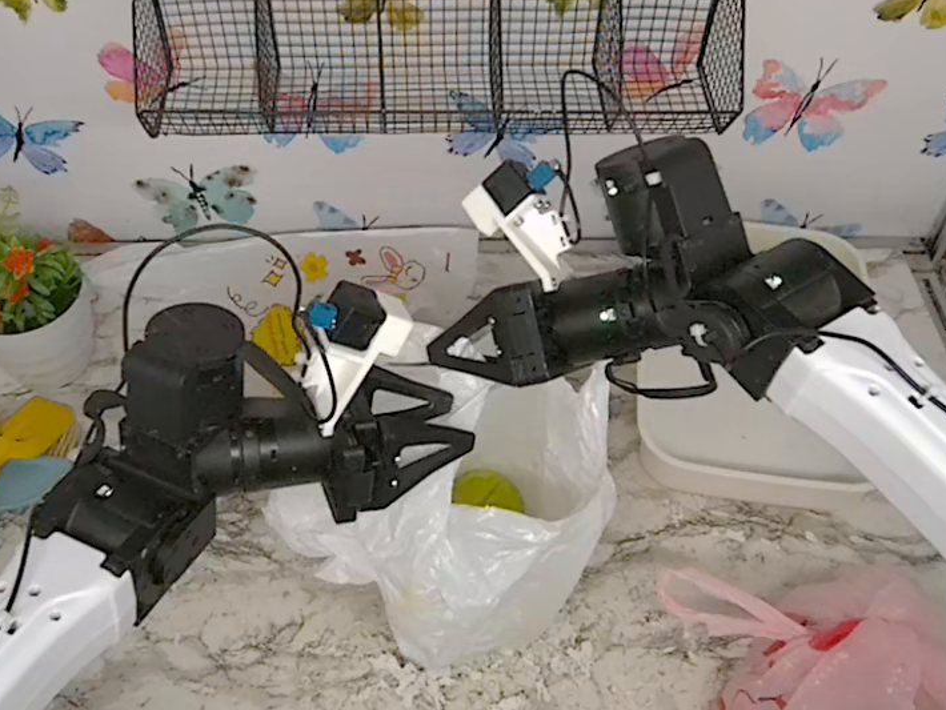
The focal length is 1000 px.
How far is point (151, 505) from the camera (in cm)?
56.1
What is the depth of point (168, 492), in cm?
59.5
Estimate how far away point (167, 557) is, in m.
0.56
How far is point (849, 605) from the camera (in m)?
0.77
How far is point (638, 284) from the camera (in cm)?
62.6
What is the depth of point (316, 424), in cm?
63.3
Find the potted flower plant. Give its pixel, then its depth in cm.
(12, 292), 97.6 cm
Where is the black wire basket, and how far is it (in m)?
(268, 25), 0.997 m
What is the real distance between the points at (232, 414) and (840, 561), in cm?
65.9
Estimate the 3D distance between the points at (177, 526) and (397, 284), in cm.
61.0
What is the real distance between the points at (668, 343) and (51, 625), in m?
0.39
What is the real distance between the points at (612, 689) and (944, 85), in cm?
74.3
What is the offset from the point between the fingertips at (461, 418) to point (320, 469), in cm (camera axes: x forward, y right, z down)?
-5.5, -9.2, 2.8
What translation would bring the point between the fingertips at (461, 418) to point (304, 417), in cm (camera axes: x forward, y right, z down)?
-5.7, -10.2, -0.5
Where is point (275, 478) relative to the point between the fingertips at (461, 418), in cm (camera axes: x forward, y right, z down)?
-6.0, -12.0, 3.3
